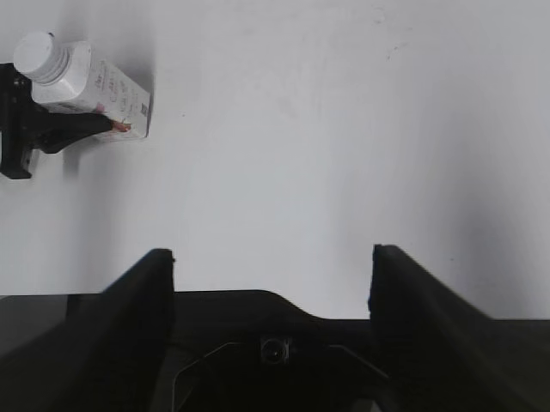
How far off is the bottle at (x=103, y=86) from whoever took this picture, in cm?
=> The bottle at (x=103, y=86) sits about 36.9 centimetres away.
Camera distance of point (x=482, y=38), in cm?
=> 35.1 centimetres, roughly.
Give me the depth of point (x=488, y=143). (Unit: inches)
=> Around 13.0 inches.
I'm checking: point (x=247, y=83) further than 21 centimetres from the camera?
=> Yes
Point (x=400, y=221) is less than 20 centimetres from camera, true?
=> No
